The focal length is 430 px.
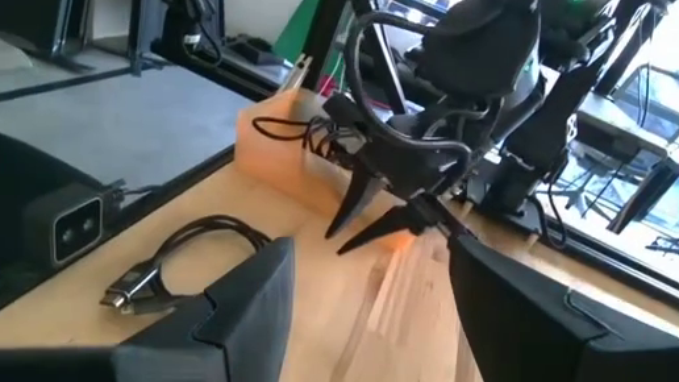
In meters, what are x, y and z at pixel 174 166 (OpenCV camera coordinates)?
(-0.804, -0.120, 2.059)

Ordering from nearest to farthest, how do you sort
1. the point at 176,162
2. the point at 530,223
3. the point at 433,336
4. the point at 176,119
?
the point at 433,336 < the point at 530,223 < the point at 176,162 < the point at 176,119

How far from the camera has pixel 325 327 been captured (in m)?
0.371

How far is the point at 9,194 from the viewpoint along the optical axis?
0.514 metres

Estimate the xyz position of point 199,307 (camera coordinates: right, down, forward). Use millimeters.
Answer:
(-22, 19, 68)

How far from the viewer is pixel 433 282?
0.479 meters

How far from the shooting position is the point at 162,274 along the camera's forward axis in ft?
1.158

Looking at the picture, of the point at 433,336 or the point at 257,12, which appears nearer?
the point at 433,336

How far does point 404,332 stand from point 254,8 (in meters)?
3.542

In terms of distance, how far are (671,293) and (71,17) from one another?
315.4cm

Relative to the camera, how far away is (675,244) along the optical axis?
282.3cm

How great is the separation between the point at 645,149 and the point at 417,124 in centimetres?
85.4

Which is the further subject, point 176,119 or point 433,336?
point 176,119

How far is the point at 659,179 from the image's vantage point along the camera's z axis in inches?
88.71

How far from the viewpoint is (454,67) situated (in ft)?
0.861

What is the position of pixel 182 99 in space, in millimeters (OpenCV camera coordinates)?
(-1011, -589, 2707)

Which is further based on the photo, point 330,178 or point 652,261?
point 652,261

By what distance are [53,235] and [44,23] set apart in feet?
9.256

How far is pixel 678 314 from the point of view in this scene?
62.2cm

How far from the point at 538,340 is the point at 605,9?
33.7cm

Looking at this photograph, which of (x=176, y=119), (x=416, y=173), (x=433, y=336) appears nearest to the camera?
(x=416, y=173)

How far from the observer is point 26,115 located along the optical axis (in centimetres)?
199.2
